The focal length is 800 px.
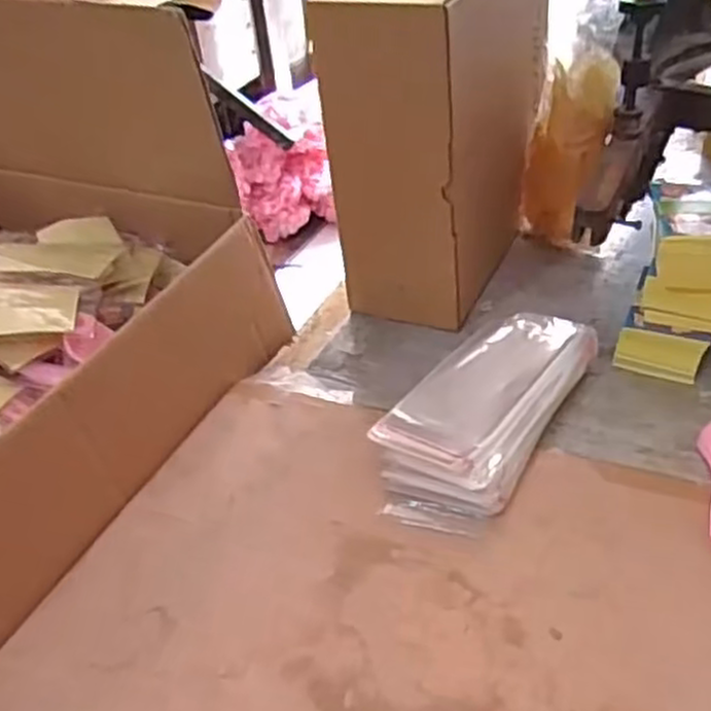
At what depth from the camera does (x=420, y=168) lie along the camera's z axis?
0.579 m

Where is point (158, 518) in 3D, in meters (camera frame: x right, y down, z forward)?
(-0.126, 0.105, 0.521)

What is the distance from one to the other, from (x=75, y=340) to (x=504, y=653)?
0.363 m

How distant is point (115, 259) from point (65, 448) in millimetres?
198

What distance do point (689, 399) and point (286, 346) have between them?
322 mm

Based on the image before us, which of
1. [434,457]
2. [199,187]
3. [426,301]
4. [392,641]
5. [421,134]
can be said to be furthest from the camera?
[199,187]

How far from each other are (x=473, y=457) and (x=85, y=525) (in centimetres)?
24.9

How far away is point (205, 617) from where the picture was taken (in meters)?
0.459

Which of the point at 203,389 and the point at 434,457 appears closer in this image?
the point at 434,457

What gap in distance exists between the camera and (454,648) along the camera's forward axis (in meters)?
0.419

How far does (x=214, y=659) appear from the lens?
0.437 m

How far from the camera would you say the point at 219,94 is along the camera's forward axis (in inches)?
104.43

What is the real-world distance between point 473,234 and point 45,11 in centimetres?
50.9

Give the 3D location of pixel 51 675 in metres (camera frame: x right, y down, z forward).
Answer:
(-0.162, 0.171, 0.435)

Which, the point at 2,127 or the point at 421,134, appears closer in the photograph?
the point at 421,134

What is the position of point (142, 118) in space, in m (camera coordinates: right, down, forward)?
(-0.247, -0.276, 0.947)

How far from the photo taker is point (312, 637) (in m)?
0.436

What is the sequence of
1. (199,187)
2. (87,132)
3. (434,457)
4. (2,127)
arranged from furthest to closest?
(199,187) > (87,132) > (2,127) > (434,457)

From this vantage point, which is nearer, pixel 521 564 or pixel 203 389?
pixel 521 564

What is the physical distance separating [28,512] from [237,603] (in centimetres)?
13.4

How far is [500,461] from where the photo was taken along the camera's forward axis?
1.617 feet

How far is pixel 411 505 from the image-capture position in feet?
1.620

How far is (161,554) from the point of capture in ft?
1.627
